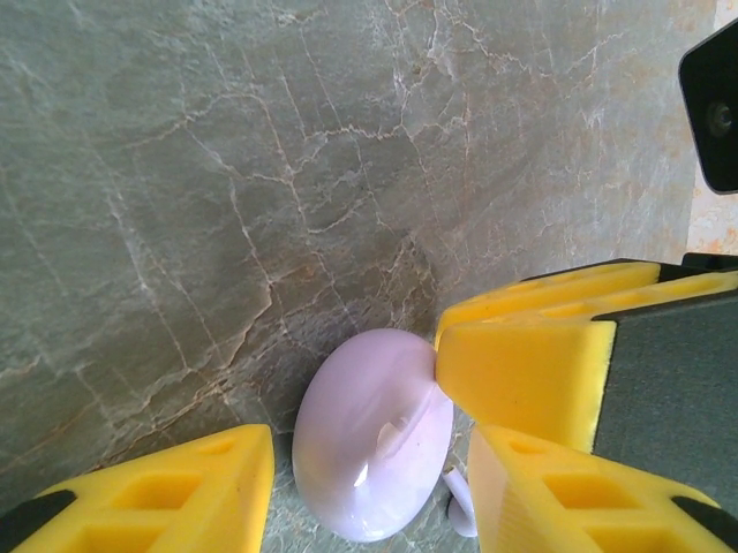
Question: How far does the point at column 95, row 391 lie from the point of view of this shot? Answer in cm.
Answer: 7.3 cm

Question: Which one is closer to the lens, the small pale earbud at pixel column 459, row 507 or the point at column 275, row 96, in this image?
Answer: the point at column 275, row 96

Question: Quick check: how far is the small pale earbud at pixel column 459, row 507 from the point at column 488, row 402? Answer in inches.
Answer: 3.2 in

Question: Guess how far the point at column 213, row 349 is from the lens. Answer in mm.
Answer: 88 mm

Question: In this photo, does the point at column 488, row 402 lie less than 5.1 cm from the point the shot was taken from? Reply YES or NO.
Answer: NO

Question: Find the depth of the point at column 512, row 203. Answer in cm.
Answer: 17.3 cm

